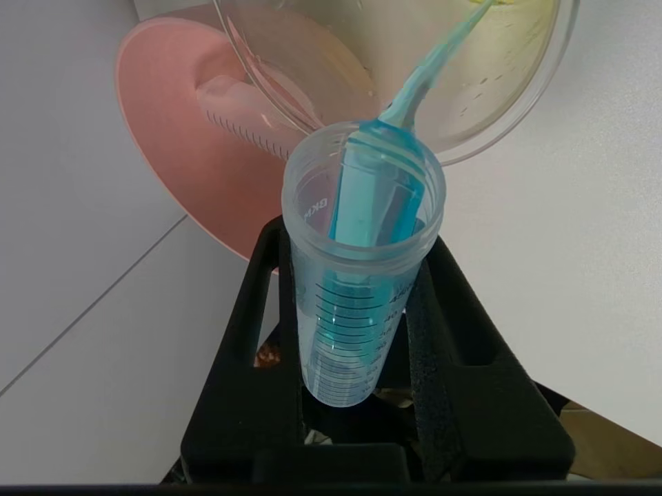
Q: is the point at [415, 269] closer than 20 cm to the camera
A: Yes.
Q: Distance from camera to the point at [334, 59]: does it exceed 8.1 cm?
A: Yes.
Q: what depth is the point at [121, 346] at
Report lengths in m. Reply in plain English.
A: The camera is separated from the point at [121, 346] by 0.422 m.
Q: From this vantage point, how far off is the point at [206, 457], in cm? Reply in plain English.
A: The z-distance from the camera to the point at [206, 457] is 6.5 cm.
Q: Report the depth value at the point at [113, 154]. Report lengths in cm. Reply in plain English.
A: From the lens, the point at [113, 154] is about 31.8 cm away.
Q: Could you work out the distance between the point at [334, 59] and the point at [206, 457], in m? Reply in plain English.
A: The actual distance between the point at [334, 59] and the point at [206, 457] is close to 0.171 m.
